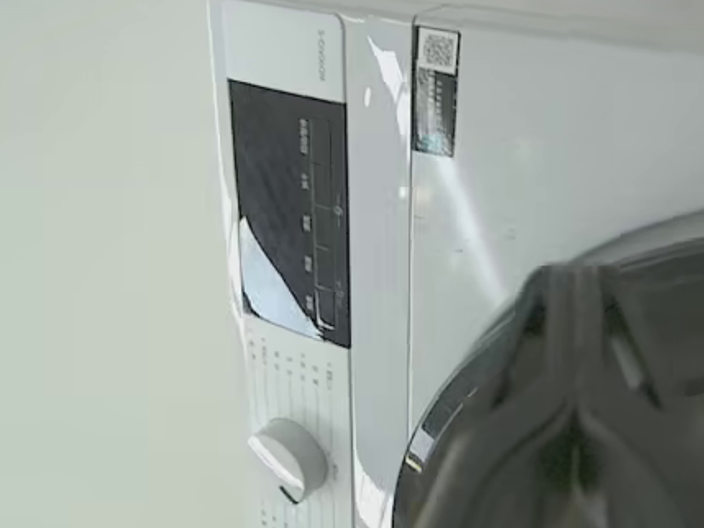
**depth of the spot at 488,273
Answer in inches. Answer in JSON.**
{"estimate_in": 17.6}

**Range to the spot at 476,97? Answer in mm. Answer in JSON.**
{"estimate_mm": 411}

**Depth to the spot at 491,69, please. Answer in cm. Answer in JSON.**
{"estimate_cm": 40.1}

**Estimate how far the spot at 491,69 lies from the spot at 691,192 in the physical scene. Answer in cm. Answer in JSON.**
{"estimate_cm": 11.9}

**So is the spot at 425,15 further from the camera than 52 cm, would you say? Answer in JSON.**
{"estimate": false}

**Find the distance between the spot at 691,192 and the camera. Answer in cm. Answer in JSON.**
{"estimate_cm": 38.0}

